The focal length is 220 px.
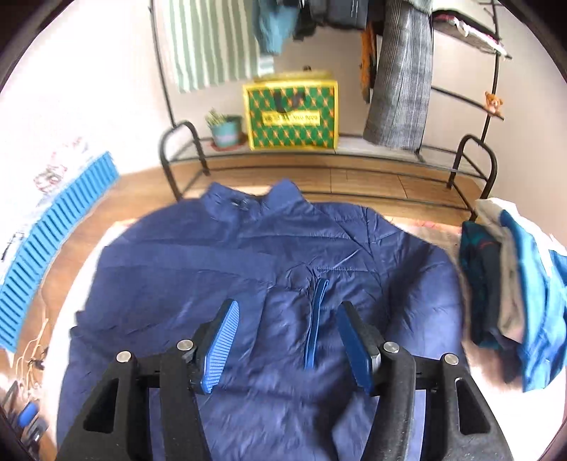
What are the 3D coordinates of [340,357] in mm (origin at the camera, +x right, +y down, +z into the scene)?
(55, 113, 192)

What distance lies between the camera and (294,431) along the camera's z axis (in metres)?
0.149

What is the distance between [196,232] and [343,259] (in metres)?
0.236

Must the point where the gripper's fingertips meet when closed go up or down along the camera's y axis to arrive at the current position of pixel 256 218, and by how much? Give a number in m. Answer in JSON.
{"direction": "up", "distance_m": 0.081}

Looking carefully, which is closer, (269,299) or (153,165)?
(269,299)

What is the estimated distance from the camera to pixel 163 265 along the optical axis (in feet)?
0.973

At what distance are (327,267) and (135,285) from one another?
29.3 cm

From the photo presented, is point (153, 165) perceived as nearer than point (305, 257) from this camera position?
No

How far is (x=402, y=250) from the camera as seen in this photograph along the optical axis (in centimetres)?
28.6

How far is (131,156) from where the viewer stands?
1373mm

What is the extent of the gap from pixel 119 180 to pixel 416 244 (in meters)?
2.076

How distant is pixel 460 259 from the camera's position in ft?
0.931

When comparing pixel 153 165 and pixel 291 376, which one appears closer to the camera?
pixel 291 376

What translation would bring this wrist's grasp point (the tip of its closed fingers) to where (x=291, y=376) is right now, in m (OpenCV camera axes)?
(0.005, 0.092, 0.056)

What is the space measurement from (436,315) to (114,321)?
16.83 inches

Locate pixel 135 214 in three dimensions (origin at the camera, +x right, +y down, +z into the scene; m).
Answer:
(-0.859, -0.181, 1.024)

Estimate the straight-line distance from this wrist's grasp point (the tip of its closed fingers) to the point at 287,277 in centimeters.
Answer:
13.8

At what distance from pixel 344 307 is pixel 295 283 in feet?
0.536

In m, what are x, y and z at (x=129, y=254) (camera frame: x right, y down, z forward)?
(-0.289, 0.016, 0.328)

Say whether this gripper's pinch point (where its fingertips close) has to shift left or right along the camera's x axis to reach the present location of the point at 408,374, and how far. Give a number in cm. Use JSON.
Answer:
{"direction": "right", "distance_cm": 3.9}

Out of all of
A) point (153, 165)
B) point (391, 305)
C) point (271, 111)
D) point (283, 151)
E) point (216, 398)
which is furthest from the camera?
point (153, 165)

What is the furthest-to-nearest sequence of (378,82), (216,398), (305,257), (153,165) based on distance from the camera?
(153,165)
(378,82)
(305,257)
(216,398)

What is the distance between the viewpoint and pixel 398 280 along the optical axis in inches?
9.95

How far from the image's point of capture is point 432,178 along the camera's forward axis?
99.4 cm

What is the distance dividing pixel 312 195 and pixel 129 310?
2.749 ft

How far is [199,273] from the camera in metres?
0.280

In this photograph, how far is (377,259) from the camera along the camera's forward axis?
0.279 m
